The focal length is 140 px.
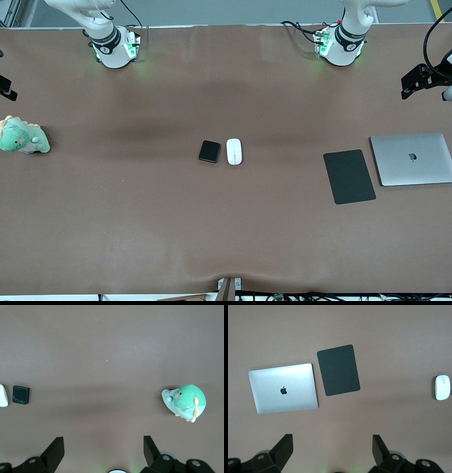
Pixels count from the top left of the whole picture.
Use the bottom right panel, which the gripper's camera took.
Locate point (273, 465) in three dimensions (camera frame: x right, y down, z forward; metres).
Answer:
(-0.045, 0.049, 0.089)

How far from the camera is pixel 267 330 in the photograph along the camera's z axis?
0.597 metres

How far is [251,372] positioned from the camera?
0.628 metres

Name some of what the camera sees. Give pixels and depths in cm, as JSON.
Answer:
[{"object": "silver laptop", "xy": [283, 387], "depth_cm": 63.3}, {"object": "mouse", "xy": [442, 387], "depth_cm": 58.7}]

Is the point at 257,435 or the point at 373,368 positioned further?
the point at 257,435

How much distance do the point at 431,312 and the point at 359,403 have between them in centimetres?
49.1

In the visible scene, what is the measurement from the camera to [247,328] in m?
0.599

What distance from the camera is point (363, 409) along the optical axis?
64.3cm

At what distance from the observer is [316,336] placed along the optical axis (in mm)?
594

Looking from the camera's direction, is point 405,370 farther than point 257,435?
No

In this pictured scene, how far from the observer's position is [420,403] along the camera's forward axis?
63.0 cm

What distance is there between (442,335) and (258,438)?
3.251ft

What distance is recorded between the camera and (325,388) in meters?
0.632

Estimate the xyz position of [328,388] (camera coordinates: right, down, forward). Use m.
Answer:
(-0.056, -0.009, 0.631)

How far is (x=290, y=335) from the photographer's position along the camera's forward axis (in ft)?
1.959

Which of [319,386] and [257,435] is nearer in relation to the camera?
[319,386]

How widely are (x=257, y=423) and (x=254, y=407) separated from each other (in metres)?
0.084

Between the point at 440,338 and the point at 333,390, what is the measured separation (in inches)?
20.40
